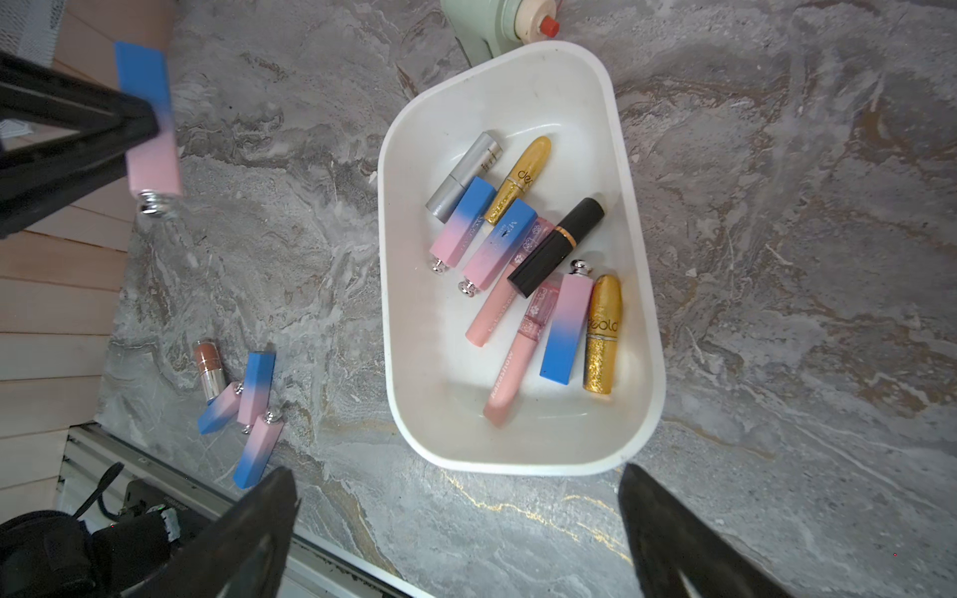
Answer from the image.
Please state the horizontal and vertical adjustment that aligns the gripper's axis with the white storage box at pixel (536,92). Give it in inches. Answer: 2.1in right; 4.0in up
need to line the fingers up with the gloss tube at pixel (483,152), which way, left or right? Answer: right
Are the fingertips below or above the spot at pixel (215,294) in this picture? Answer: below
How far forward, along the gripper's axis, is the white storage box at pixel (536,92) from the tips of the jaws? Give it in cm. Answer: 22.2cm
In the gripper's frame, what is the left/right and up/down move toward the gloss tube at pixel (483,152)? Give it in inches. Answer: 0.6in right; 2.5in up
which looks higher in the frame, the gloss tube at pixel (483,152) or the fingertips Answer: the gloss tube at pixel (483,152)
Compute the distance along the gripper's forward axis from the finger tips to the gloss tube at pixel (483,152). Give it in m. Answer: 0.231m
